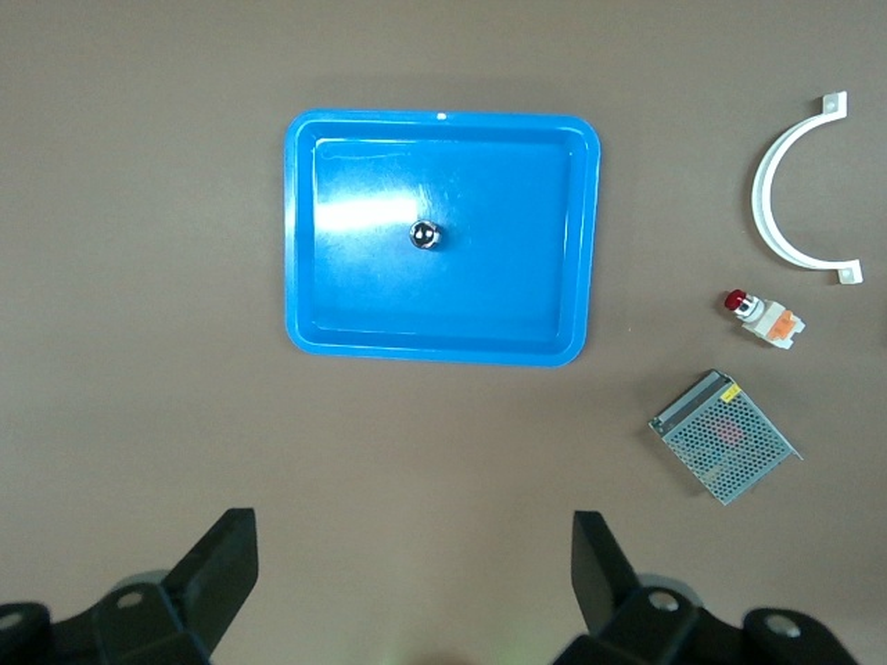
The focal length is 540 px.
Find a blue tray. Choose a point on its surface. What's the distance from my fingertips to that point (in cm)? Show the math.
Where the fingertips would meet: pixel (414, 541), depth ≈ 16.4 cm
Blue tray: pixel (501, 183), depth ≈ 59.3 cm
Forward = object depth - fingertip depth = 59.3 - 16.4 = 42.9 cm
Right of the fingertips ≈ 6.9 cm
Down from the fingertips ≈ -23.3 cm
Distance = sqrt(forward^2 + right^2 + down^2) = sqrt(42.9^2 + 6.9^2 + (-23.3)^2) = 49.3 cm
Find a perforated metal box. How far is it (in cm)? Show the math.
Location: (715, 430)
Opposite edges: (684, 393), (759, 479)
Apparent span = sqrt((759 - 684)^2 + (479 - 393)^2) = 114 px
True span ≈ 12.4 cm
Distance from the camera = focal length * true span / apparent span = 540 * 12.4 / 114 = 58.7 cm
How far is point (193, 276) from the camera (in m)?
0.630
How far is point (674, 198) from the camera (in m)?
0.587
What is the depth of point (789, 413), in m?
0.618
